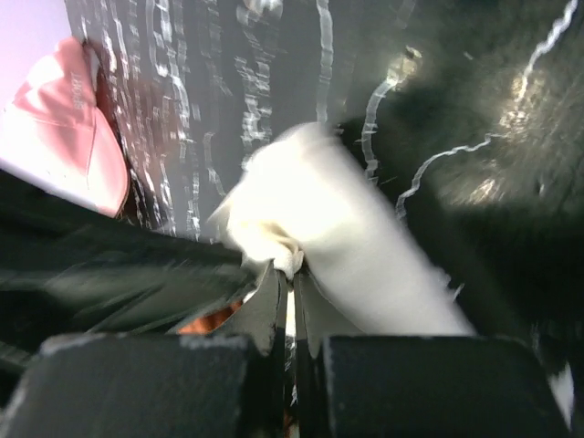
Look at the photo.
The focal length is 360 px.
| the pink cap fingertip range | 0.442 m |
